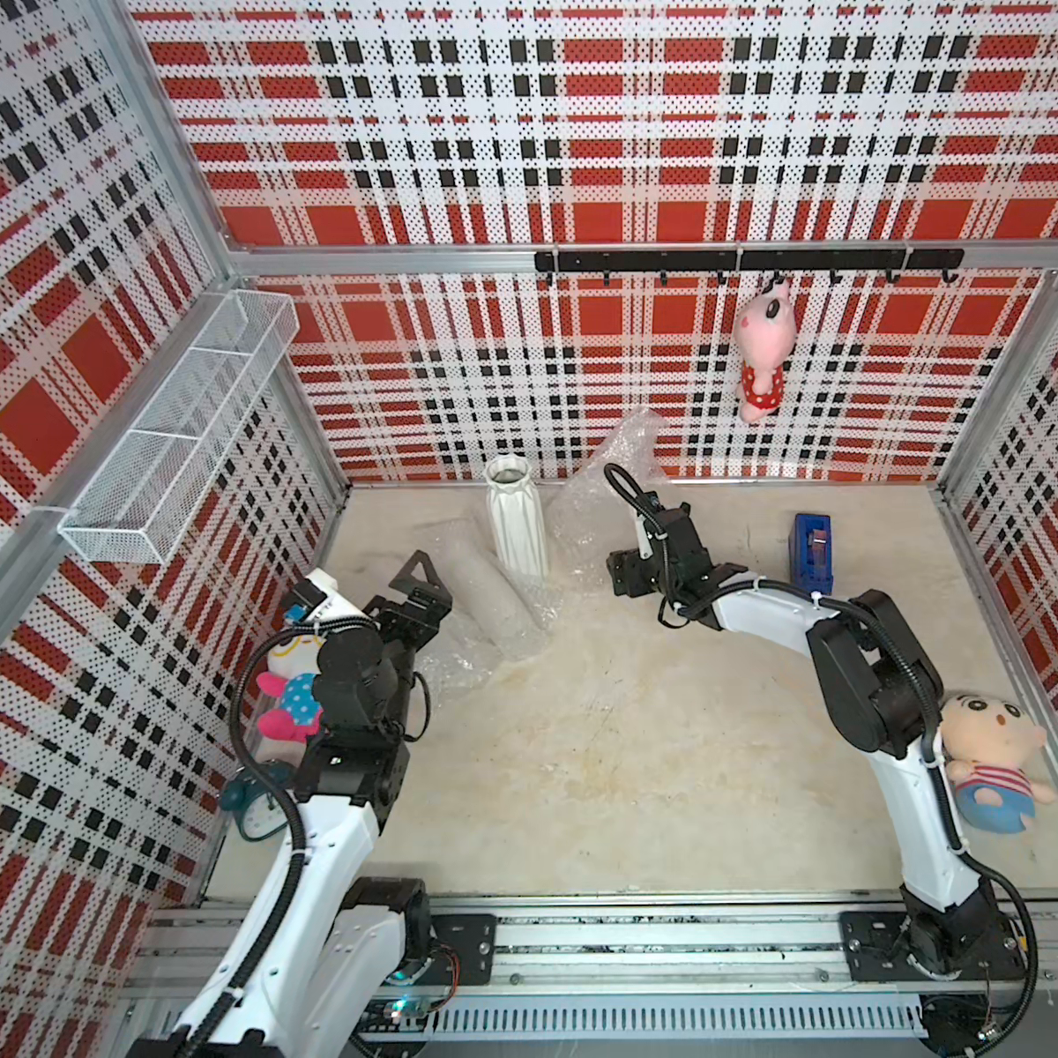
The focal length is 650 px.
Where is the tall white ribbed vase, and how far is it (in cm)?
(514, 510), 94.2 cm
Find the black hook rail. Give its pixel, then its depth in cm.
(896, 260), 90.5 cm
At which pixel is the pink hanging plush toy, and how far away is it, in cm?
(765, 319), 91.7 cm
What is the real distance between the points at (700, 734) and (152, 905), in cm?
71.3
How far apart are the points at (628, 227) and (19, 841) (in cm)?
97.1
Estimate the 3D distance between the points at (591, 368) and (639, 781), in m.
0.662
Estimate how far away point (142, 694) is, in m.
0.771
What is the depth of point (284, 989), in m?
0.428
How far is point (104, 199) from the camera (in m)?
0.721
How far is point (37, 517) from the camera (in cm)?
61.8
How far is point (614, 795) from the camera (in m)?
0.867
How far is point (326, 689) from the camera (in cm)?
55.1
